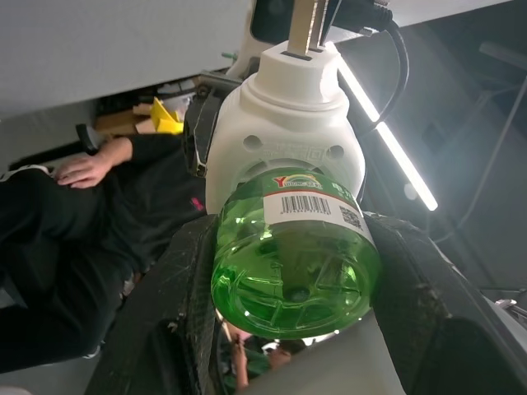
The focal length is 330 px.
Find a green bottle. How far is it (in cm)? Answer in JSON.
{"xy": [297, 262], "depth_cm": 7.9}
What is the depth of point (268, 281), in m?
0.08
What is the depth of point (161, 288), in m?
0.07
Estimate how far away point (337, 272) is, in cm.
7.8
